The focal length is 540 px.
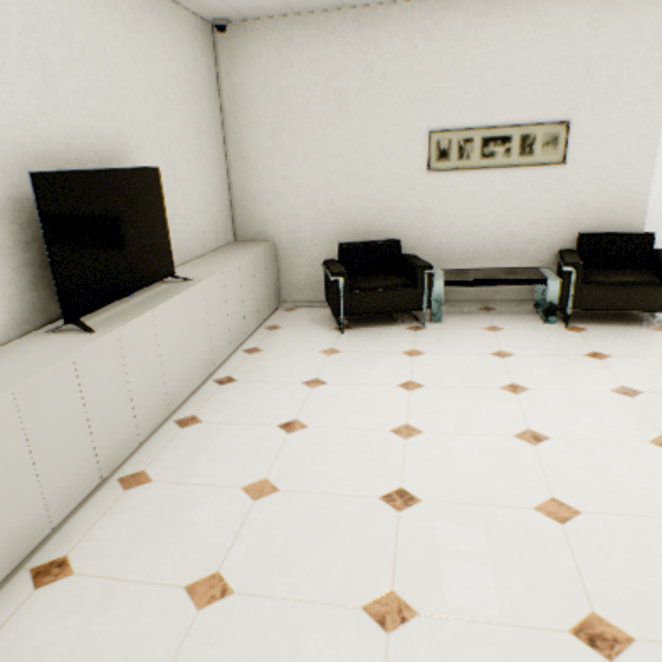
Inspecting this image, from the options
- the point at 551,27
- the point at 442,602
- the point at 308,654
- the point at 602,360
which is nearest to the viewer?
the point at 308,654

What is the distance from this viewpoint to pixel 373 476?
2924 mm

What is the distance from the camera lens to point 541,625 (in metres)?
1.92

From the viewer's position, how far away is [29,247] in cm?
311

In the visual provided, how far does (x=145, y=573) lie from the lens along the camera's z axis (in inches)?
87.9

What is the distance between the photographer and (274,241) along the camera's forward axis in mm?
6443

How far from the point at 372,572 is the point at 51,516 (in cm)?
155

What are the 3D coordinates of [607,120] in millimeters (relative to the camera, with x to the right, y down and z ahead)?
(2657, -2002, 5558)

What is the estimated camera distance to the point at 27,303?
307cm

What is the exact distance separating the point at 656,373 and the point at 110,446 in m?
3.91

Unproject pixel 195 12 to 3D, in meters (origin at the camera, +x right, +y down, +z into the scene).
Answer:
(-1.31, -2.99, 5.38)

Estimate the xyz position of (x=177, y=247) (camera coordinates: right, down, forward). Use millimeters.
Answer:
(-1430, -743, 4993)

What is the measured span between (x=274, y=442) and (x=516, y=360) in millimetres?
2296

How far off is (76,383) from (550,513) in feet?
8.01

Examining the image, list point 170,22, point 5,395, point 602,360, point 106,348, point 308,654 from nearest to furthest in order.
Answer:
point 308,654, point 5,395, point 106,348, point 602,360, point 170,22

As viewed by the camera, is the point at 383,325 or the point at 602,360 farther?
the point at 383,325

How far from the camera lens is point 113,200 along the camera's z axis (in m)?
3.51

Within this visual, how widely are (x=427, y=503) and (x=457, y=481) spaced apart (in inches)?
10.6

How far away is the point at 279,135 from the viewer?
6.09 metres

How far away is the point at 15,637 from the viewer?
1914 millimetres

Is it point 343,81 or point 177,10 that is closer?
point 177,10

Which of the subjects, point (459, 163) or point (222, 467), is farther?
point (459, 163)

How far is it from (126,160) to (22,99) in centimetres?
109
